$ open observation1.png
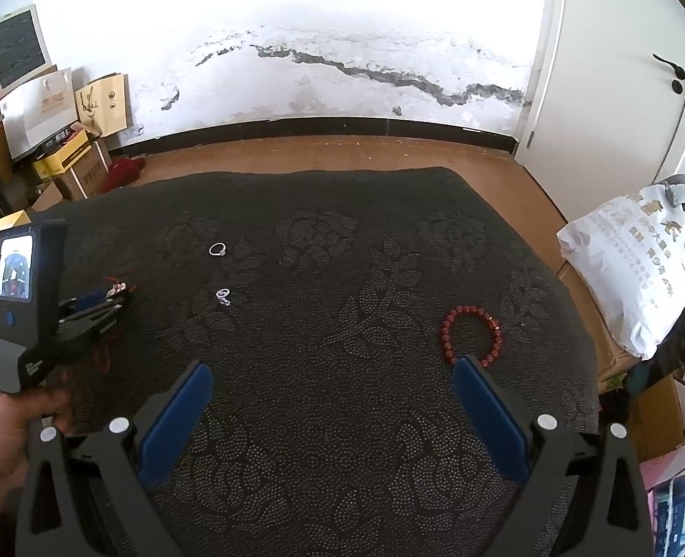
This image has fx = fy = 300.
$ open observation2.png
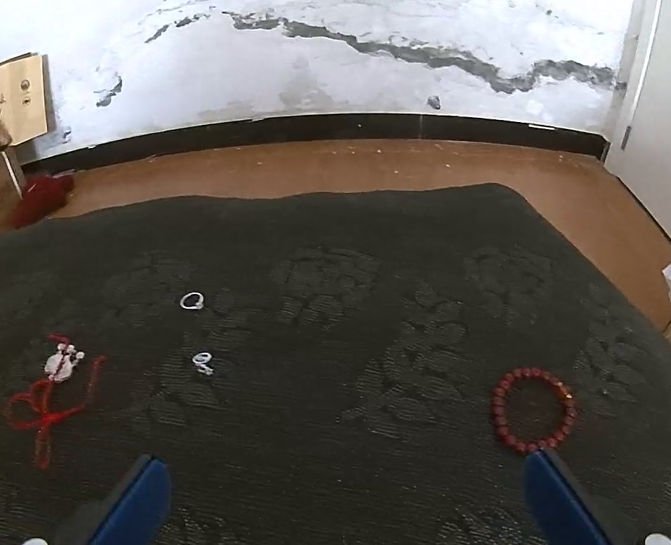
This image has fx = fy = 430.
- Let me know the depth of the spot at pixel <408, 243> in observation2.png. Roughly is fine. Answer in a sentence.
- It's 39 centimetres away.
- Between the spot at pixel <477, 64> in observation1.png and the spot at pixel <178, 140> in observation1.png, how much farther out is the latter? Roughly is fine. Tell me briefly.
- Something like 24 centimetres.
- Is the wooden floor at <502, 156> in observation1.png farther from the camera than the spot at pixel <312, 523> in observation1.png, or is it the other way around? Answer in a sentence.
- The wooden floor at <502, 156> in observation1.png is the more distant one.
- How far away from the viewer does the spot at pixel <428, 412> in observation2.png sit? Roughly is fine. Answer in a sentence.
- It's roughly 26 centimetres from the lens.
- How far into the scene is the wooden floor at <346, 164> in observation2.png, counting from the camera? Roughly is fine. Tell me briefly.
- Somewhere near 143 centimetres.
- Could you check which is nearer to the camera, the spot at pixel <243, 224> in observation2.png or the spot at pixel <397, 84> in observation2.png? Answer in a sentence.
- The spot at pixel <243, 224> in observation2.png is nearer the lens.
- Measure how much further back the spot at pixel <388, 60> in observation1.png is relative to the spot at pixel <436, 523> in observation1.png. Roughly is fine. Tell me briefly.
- About 97 centimetres further away.
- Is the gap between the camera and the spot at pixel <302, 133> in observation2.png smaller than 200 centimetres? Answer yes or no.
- yes
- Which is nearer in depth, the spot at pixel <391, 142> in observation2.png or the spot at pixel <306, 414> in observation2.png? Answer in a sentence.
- That would be the spot at pixel <306, 414> in observation2.png.
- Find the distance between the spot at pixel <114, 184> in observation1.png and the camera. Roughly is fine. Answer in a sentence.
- That's 113 centimetres.
